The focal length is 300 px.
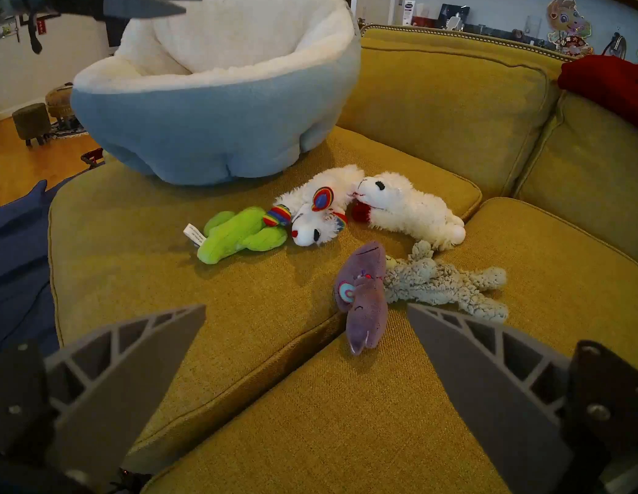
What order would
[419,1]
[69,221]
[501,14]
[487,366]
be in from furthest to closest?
[419,1]
[501,14]
[69,221]
[487,366]

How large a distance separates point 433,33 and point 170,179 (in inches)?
34.39

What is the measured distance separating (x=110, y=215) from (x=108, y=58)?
33.0 cm

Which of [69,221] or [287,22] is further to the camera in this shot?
[287,22]

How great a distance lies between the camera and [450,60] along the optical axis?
1.988ft

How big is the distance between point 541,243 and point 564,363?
443 millimetres

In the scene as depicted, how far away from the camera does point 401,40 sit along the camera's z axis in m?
0.838

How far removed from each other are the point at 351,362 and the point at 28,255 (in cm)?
169.6

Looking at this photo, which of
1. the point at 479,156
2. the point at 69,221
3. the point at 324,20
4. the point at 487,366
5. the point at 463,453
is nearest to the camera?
the point at 487,366

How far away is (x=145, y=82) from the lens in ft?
1.006

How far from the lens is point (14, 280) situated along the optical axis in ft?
3.529

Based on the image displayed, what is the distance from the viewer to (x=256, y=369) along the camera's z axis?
293mm

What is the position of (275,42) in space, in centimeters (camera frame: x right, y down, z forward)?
(-7.6, -36.8, 48.9)

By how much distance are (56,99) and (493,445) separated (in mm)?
3719

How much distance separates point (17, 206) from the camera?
1.437m

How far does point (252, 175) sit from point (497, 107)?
1.644 feet

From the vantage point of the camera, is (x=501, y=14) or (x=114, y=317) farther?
(x=501, y=14)

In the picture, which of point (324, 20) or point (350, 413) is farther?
point (324, 20)

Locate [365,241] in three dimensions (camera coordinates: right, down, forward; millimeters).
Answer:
(63, -7, 407)

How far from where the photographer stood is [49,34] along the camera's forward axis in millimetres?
2820

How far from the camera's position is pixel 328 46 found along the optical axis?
0.396 metres

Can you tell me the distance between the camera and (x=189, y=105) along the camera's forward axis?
0.309 metres

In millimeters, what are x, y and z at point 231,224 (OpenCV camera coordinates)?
(-104, -26, 349)
